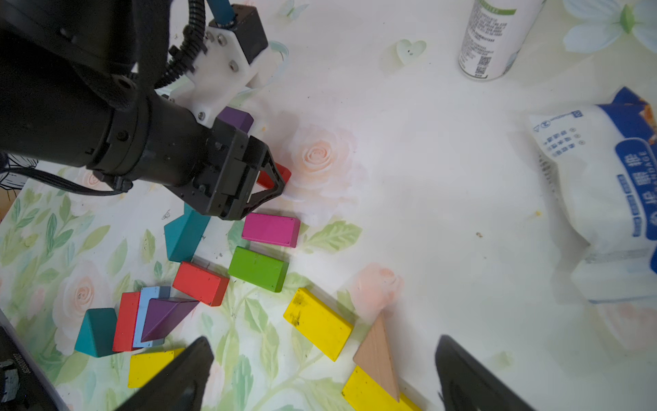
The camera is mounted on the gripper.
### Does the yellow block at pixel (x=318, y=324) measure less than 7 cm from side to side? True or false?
True

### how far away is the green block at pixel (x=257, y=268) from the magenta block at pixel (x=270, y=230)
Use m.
0.038 m

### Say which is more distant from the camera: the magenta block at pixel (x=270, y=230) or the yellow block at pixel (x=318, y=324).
The magenta block

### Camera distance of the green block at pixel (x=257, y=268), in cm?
23.6 cm

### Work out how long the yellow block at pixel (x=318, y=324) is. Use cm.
5.9 cm

